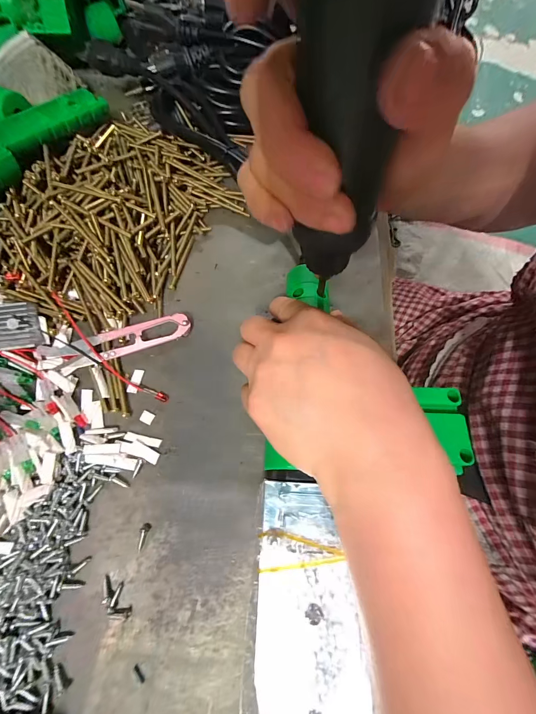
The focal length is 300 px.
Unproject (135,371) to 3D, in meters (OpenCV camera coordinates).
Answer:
(-0.101, 0.011, 0.225)

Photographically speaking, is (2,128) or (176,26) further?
(176,26)

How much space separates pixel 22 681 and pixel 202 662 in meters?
0.100

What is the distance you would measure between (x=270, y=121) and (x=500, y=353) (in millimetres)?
239

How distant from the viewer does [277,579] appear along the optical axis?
159 mm

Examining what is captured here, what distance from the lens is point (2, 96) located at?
0.241 meters

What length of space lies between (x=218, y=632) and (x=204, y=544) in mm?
47

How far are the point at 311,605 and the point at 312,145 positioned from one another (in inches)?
8.28

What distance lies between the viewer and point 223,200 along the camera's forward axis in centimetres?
27.5

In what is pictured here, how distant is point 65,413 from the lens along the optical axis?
212 mm

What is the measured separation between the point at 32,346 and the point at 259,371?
189 mm

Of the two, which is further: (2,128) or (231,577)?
(2,128)

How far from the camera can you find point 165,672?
17.0cm

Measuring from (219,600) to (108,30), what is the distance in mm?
542

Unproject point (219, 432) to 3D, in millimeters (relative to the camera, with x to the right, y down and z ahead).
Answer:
(-36, 55, 216)

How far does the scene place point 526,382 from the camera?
20.7cm

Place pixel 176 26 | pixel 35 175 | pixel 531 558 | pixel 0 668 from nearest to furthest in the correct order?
pixel 0 668 → pixel 531 558 → pixel 35 175 → pixel 176 26

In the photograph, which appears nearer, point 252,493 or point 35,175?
point 252,493

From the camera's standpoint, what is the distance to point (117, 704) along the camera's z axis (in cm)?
16.5

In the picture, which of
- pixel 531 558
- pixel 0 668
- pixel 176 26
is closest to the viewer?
pixel 0 668

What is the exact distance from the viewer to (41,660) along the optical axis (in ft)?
0.557

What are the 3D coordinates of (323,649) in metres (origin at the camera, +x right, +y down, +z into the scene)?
(0.028, 0.147, 0.149)

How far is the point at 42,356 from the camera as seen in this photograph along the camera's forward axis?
8.85 inches
